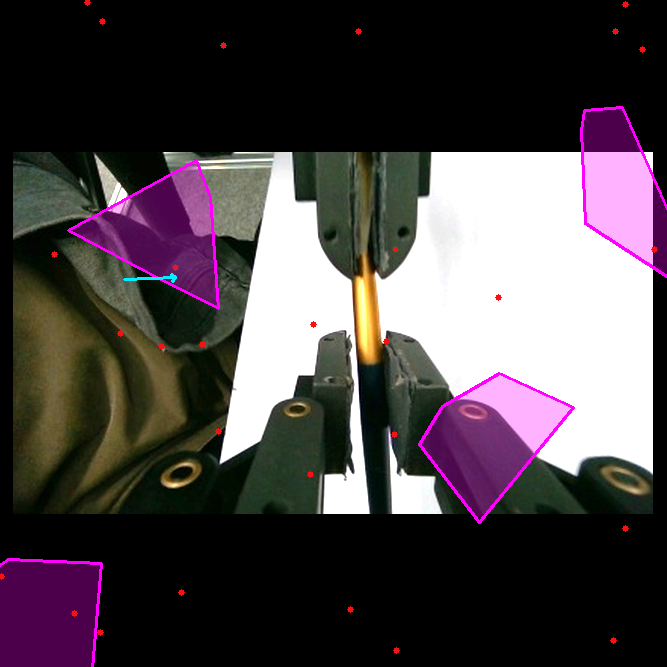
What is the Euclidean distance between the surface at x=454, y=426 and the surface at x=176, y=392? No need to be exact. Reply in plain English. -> I get 264 mm.
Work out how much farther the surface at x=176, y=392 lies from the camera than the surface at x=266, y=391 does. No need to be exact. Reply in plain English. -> Roughly 90 mm farther from the camera.
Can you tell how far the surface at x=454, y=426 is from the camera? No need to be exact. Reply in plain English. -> It's about 63 mm away.
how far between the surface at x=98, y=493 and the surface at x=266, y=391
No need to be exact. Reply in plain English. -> 181 mm or so.
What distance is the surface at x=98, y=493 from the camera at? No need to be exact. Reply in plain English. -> 250 mm, roughly.
